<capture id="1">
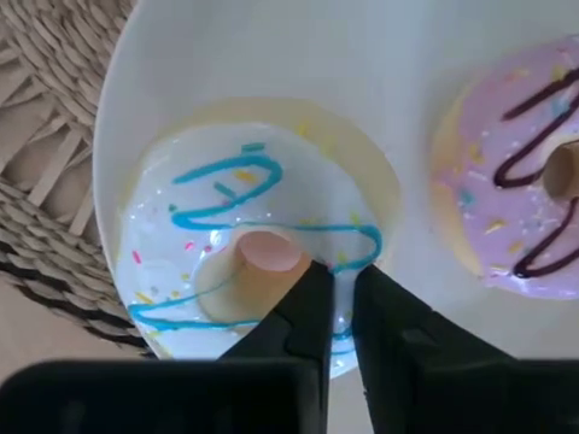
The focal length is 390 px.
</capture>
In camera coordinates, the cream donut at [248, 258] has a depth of 12.0 centimetres.
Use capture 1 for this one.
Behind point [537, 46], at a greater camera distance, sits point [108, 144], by 2.1 centimetres.
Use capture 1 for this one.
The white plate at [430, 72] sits 13.4 centimetres from the camera.
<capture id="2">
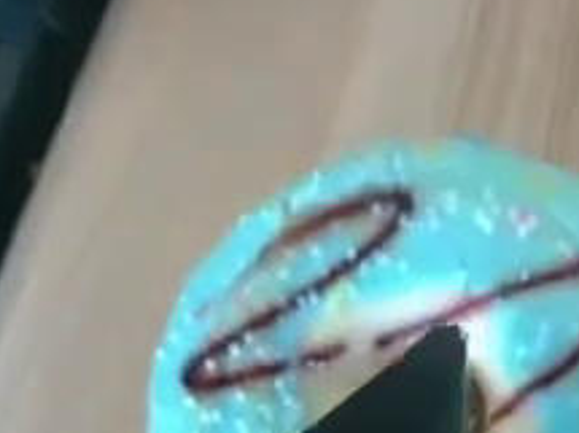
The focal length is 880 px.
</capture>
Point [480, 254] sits 11.7 centimetres from the camera.
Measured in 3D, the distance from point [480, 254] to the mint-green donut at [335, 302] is 2.1 centimetres.
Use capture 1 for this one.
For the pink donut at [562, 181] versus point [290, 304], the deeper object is the pink donut at [562, 181].
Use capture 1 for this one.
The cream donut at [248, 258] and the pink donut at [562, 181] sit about 9.8 centimetres from each other.
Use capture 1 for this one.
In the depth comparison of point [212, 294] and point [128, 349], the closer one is point [212, 294].
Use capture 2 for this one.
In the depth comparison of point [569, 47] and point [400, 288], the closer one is point [400, 288].
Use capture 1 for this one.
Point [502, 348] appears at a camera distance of 14.2 centimetres.
